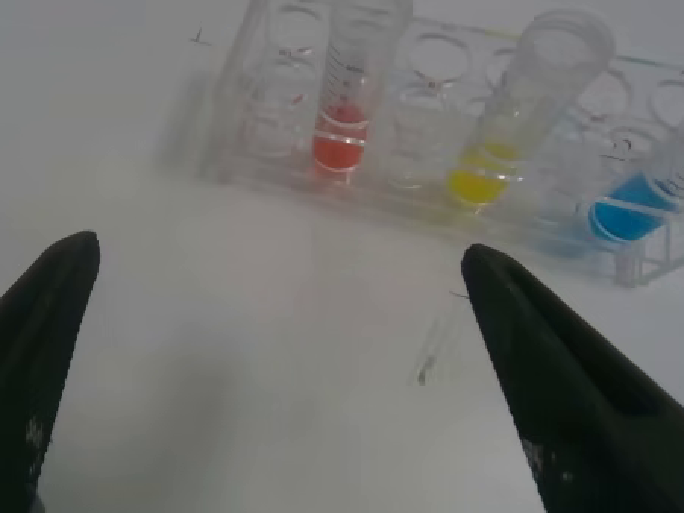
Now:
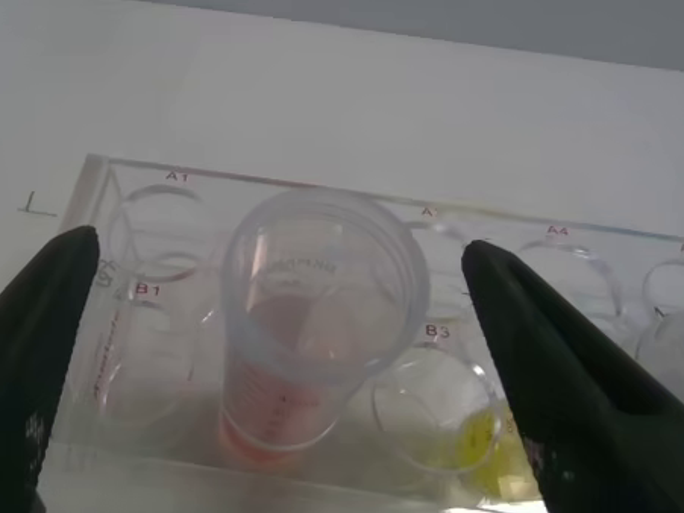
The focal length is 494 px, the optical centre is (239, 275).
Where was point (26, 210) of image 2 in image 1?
[195, 40]
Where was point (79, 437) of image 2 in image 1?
[222, 170]
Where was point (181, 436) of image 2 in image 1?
[281, 174]
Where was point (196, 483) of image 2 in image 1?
[287, 199]
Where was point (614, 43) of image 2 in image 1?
out of view
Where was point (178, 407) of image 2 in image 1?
[280, 159]
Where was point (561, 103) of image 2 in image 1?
out of view
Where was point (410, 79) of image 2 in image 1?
out of view
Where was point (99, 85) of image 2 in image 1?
out of view
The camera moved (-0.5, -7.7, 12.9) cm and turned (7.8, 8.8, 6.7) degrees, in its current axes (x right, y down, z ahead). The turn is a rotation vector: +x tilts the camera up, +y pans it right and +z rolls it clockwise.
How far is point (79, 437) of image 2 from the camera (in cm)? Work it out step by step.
Same point in image 1: (222, 170)
Lens distortion: small
Without the rotation = (222, 170) rotated by (-7.8, -8.8, -6.7) degrees = (138, 245)
Disparity in y = 245 - 437 = -192 px
Pixels from centre = 245 - 275 = -30 px
Depth = (focal length * move down - pixels from centre * move ahead) / disparity = (494 * (-7.7) - (-30) * 12.9) / (-192) = (-3803.8 - (-387)) / (-192) = -3416.8 / (-192) = 17.8 cm
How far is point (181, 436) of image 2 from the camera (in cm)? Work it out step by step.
Same point in image 1: (281, 174)
Lens distortion: small
Without the rotation = (281, 174) rotated by (-7.8, -8.8, -6.7) degrees = (197, 243)
Disparity in y = 243 - 436 = -193 px
Pixels from centre = 243 - 275 = -32 px
Depth = (focal length * move down - pixels from centre * move ahead) / disparity = (494 * (-7.7) - (-32) * 12.9) / (-193) = (-3803.8 - (-412.8)) / (-193) = -3391 / (-193) = 17.6 cm
